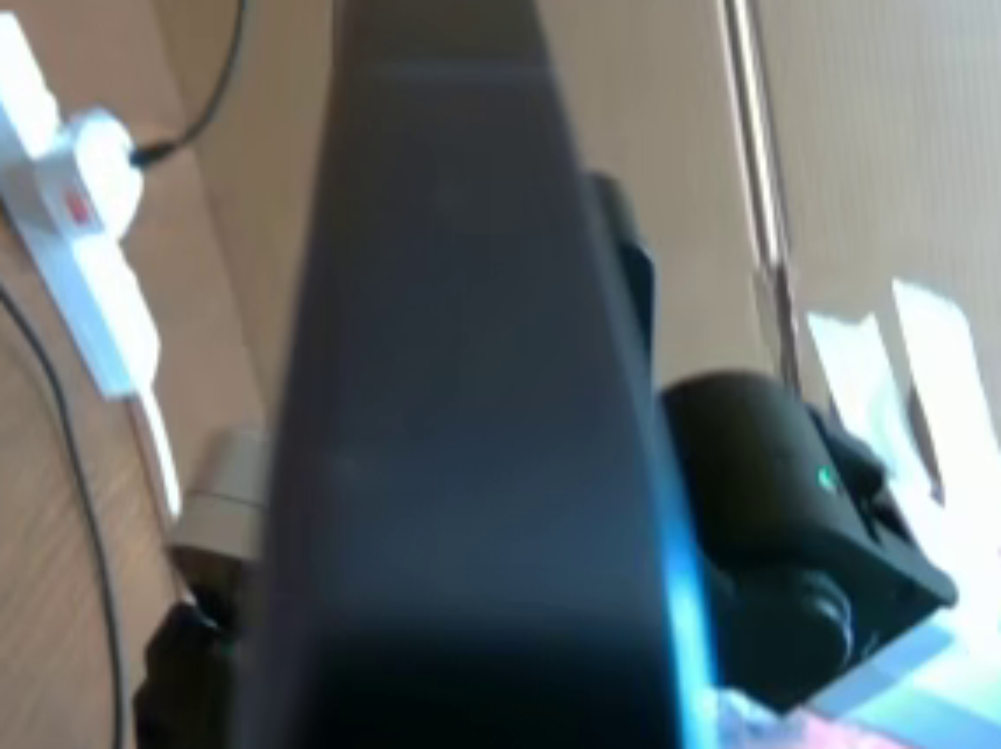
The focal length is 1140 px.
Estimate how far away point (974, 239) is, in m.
0.877
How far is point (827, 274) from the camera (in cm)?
89.7
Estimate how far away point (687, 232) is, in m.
0.896
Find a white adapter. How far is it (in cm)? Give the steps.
Position in the image: (68, 183)
Opposite edges: (19, 234), (142, 173)
Apparent size = √((142 − 19)² + (234 − 173)²) = 137 px
Physical size ≈ 6.8 cm
Distance from the camera = focal length × physical size ÷ apparent size = 1140 × 6.8 ÷ 137 = 56.6 cm
